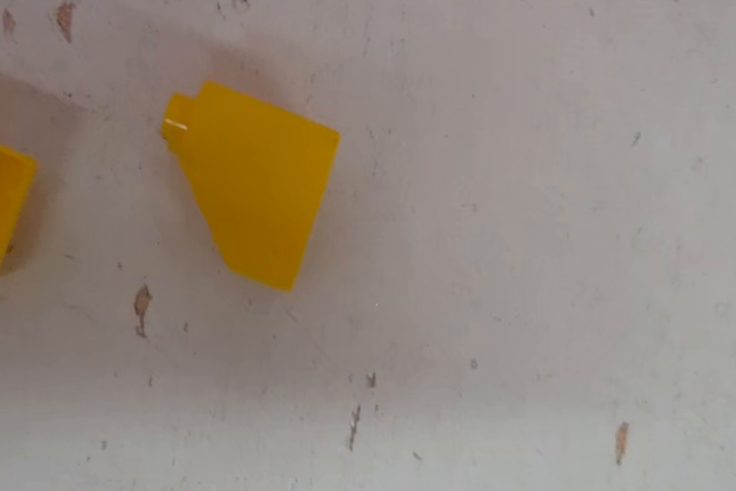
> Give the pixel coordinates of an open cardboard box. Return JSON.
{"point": null}
